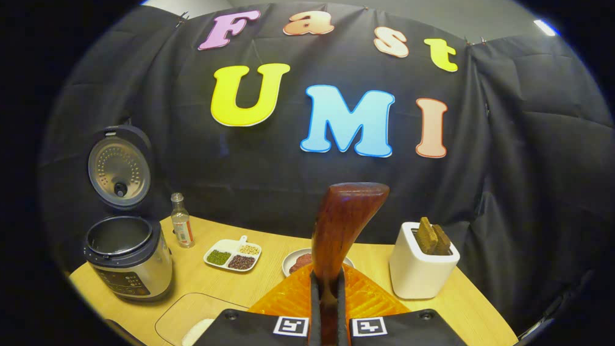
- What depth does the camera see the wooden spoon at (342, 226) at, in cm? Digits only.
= 8.9
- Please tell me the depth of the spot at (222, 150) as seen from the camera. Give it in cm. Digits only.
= 80.3
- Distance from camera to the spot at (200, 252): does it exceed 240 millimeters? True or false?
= true
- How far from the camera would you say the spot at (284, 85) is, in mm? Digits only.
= 775
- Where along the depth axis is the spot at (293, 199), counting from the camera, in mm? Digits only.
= 839
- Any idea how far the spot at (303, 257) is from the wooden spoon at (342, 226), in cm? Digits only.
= 52.9
